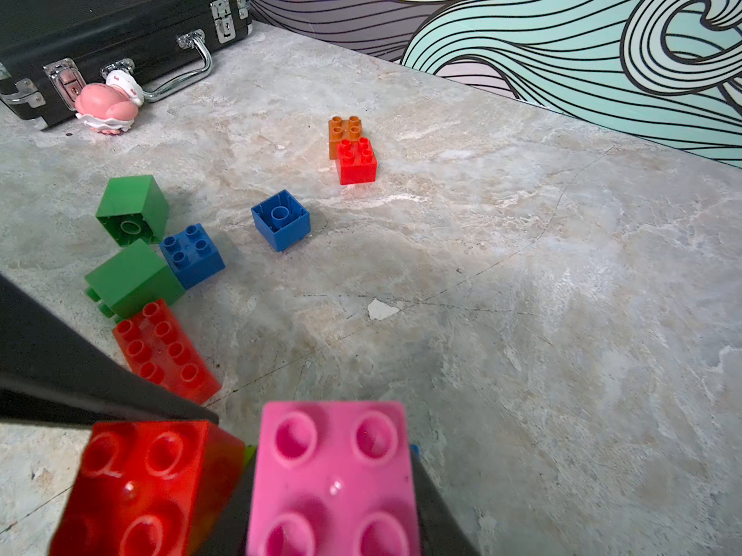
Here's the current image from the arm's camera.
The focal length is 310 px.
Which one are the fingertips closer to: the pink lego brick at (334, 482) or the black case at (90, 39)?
the pink lego brick
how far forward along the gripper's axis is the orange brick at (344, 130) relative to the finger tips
about 26.4 cm
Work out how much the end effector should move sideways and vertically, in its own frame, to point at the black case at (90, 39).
left 24.5 cm and up 14.6 cm
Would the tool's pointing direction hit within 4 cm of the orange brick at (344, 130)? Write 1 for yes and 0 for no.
0
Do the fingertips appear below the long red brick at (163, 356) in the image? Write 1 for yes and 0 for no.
1
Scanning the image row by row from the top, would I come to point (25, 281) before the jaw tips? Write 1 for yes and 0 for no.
1
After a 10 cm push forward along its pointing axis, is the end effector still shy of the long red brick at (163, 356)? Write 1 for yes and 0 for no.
0
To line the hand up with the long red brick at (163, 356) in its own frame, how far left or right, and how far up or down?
left 9.5 cm and down 3.1 cm
